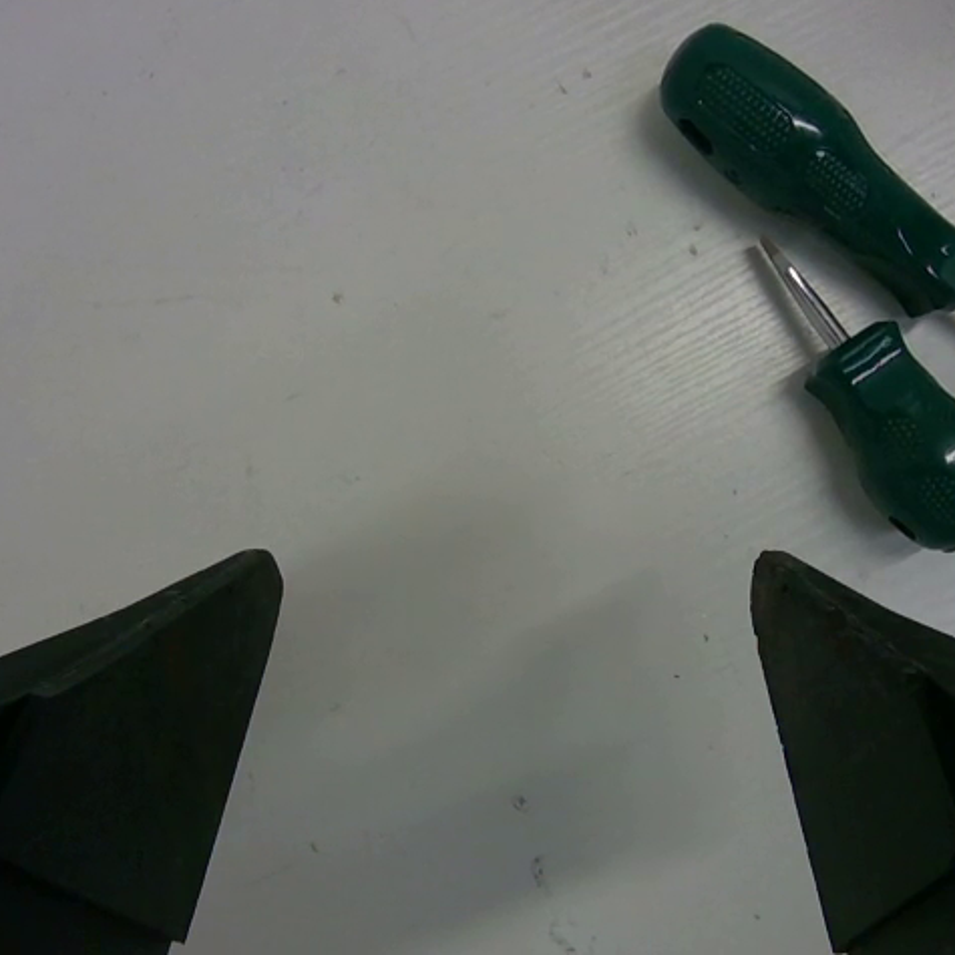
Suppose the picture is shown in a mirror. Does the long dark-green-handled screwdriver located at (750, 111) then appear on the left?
Yes
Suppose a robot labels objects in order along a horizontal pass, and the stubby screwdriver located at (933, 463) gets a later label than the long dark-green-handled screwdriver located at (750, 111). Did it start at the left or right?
Left
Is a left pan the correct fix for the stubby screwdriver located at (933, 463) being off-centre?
No
